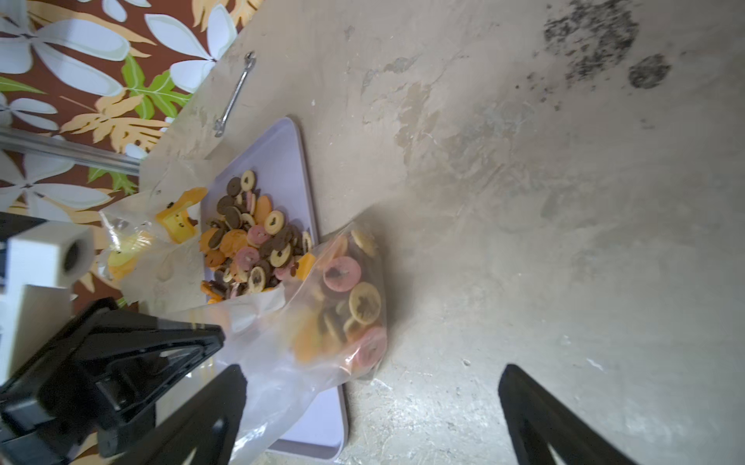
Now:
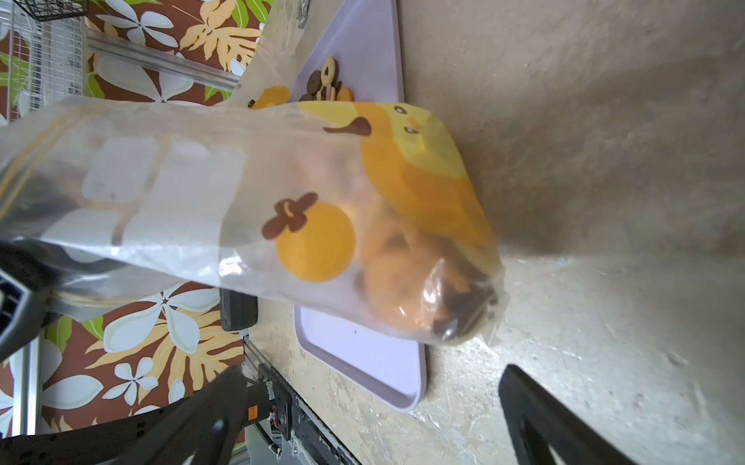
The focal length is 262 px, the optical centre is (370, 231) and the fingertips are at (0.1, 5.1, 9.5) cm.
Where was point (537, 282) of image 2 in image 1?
[405, 332]
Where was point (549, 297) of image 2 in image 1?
[412, 340]
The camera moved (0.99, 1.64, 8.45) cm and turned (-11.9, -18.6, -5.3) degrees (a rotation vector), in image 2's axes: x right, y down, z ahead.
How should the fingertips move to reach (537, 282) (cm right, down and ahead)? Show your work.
In image 1: (405, 332)
Lens distortion: small
With the camera's turn undone = (405, 332) rotated by (11.9, 18.6, 5.3) degrees = (486, 286)
Shift in x = 486 − 537 = -51 px
Pixels from centre = 486 − 370 = 116 px
Depth = (focal length × move right − pixels from centre × move ahead) / shift = (262 × 0.99 − 116 × 8.45) / (-51) = (259.38 − 980.2) / (-51) = -720.82 / (-51) = 14.1 cm
Right of the camera = (x − centre x) × depth / focal length = (537 − 370) × 14.1 / 262 = 9.0 cm
Down from the camera = (y − centre y) × depth / focal length = (282 − 231) × 14.1 / 262 = 2.7 cm
From the fingertips = (right, down, depth) − fingertips = (9.0, 2.7, 14.1) − (0.1, 5.1, 9.5) = (8.9, -2.4, 4.6) cm
If I closed now, would that point be between the fingertips? no
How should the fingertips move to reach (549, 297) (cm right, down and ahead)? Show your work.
In image 1: (412, 340)
Lens distortion: small
With the camera's turn undone = (412, 340) rotated by (11.9, 18.6, 5.3) degrees = (493, 295)
Shift in x = 493 − 549 = -56 px
Pixels from centre = 493 − 370 = 123 px
Depth = (focal length × move right − pixels from centre × move ahead) / shift = (262 × 0.99 − 123 × 8.45) / (-56) = (259.38 − 1039.35) / (-56) = -779.97 / (-56) = 13.9 cm
Right of the camera ≈ 9.5 cm
Down from the camera ≈ 3.3 cm
From the fingertips = (right, down, depth) − fingertips = (9.5, 3.3, 13.9) − (0.1, 5.1, 9.5) = (9.4, -1.8, 4.4) cm
If I closed now, would that point be between the fingertips? no
